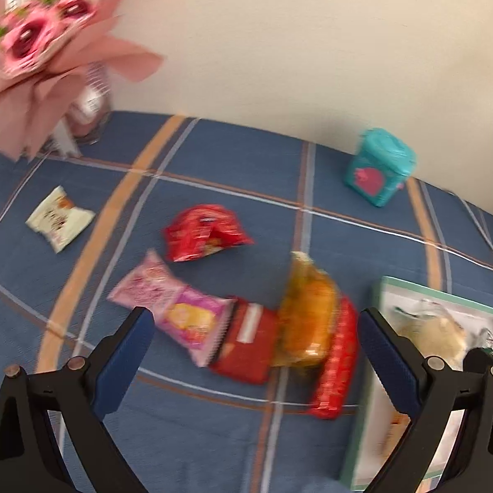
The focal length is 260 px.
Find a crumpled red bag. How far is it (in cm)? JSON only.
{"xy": [204, 236], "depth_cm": 23.2}
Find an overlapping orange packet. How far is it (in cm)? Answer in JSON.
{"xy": [307, 315], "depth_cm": 20.5}
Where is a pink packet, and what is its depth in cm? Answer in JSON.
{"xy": [171, 306], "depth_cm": 20.0}
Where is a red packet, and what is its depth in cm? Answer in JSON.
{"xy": [334, 373], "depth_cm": 18.3}
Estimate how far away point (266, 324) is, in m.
0.214
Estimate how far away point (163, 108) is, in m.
0.388
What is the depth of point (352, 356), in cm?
20.3
